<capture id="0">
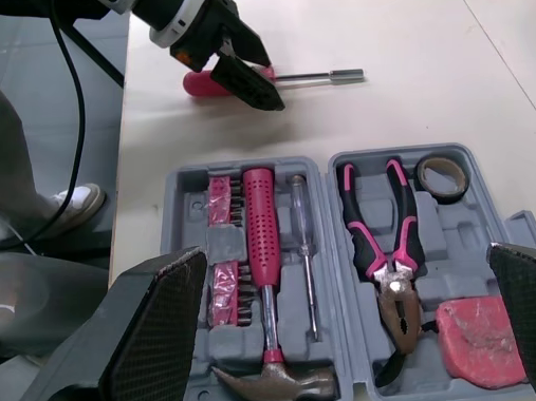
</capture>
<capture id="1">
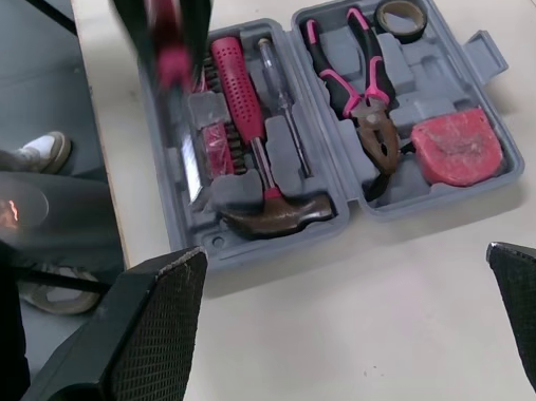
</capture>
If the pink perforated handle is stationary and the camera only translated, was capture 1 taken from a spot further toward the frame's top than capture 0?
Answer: no
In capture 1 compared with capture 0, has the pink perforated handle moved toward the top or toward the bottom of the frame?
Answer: toward the top
